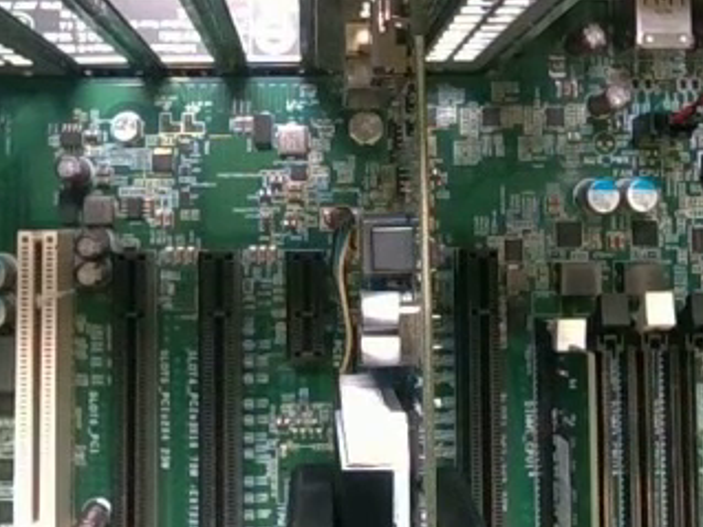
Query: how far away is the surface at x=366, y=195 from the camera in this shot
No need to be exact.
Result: 213 millimeters
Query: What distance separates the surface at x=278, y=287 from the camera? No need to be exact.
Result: 213 millimeters
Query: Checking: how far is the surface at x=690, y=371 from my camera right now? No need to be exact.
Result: 217 millimeters
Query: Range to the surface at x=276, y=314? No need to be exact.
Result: 213 millimeters
